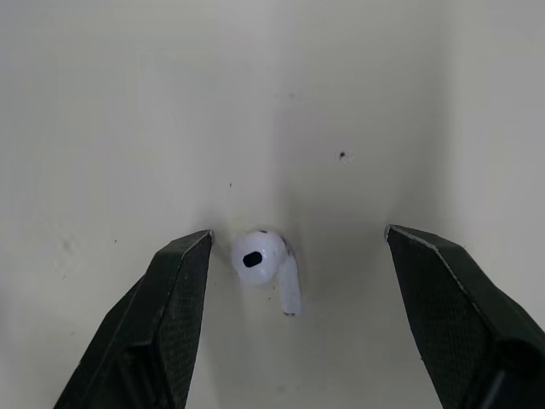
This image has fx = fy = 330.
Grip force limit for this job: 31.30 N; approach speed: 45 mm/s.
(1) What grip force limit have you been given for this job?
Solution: 31.30 N
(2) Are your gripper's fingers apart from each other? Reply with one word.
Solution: Yes
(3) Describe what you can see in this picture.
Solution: A white wireless earbud with a dark oval opening lies on a plain, pale surface with a few dark specks, between two black gripper fingers.
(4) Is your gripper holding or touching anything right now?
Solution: No, the gripper is open and isn't holding anything.
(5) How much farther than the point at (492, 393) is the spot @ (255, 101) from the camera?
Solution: 3.3 cm.
